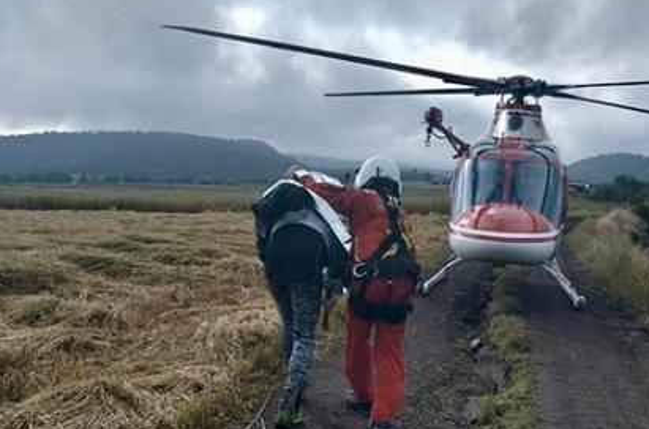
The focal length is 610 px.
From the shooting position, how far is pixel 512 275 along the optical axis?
12585 mm

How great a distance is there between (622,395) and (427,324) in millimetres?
3176

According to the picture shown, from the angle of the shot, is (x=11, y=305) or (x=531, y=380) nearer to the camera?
(x=531, y=380)

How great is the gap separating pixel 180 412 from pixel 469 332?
4.86 meters

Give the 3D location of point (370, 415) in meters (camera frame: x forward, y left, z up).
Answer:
(5.02, -0.38, -1.67)

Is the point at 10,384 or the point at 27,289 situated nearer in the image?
the point at 10,384

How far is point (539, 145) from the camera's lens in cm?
1085

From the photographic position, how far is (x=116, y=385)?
5029 mm

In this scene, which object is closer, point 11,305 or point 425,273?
point 11,305

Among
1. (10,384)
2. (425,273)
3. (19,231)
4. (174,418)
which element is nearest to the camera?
(174,418)

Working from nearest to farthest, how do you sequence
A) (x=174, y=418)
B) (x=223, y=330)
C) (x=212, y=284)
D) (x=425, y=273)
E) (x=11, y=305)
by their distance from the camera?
(x=174, y=418) < (x=223, y=330) < (x=11, y=305) < (x=212, y=284) < (x=425, y=273)

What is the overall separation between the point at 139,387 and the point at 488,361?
3933mm

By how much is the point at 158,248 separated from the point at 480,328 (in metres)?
8.21

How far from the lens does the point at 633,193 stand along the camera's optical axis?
5414 cm

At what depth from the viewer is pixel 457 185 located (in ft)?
36.1

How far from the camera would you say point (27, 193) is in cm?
4989

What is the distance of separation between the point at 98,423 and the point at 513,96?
9564 mm

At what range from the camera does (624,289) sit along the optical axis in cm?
1116

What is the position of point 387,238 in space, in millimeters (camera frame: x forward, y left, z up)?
(4791, -503, -194)

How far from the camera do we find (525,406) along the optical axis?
5.38 m

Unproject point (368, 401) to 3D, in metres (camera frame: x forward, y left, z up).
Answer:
(5.33, -0.39, -1.64)

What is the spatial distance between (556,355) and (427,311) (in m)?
2.64

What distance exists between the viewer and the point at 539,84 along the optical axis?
10840 millimetres
